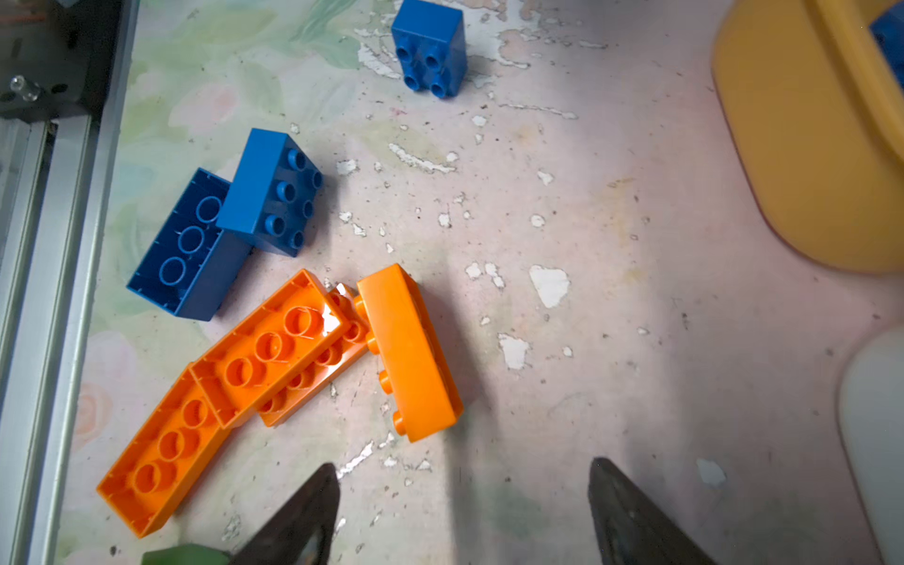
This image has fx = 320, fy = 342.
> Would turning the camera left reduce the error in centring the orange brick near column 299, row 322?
yes
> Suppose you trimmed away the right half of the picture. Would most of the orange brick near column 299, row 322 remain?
yes
